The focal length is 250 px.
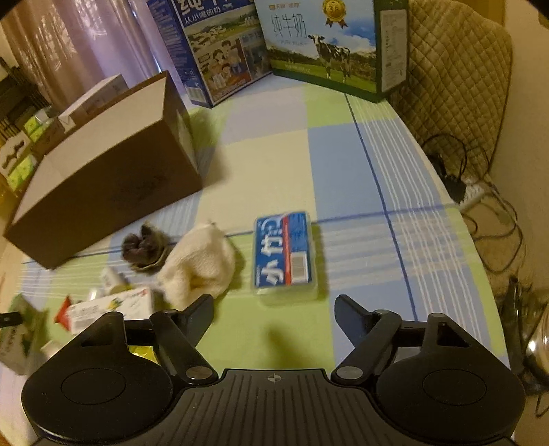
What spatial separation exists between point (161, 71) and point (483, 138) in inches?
60.70

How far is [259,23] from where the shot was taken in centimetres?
40.6

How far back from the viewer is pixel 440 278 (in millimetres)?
202

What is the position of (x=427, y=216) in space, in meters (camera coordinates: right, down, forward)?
(0.164, -0.022, 0.241)

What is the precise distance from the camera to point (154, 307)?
0.20m

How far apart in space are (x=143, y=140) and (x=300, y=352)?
0.27 metres

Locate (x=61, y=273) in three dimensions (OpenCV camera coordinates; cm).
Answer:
(-35.7, 6.0, 31.7)

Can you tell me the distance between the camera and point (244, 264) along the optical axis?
258 mm

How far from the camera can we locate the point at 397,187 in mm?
269

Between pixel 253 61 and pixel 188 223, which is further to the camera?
pixel 253 61

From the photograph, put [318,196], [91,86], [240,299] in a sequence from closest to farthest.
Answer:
[240,299] → [318,196] → [91,86]

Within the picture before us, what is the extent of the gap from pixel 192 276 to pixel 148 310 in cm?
5.0

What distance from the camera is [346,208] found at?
10.59 inches

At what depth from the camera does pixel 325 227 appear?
0.26m

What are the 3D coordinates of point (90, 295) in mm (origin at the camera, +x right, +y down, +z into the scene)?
(-222, 70, 246)

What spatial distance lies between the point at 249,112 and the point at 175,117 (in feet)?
0.52

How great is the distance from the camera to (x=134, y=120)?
0.42 m

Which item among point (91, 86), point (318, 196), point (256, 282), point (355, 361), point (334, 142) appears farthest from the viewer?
point (91, 86)

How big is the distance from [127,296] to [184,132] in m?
0.25

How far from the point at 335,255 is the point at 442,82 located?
0.56 meters

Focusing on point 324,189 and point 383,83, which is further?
point 383,83

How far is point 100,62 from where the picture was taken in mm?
1015

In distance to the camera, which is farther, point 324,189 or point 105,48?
point 105,48
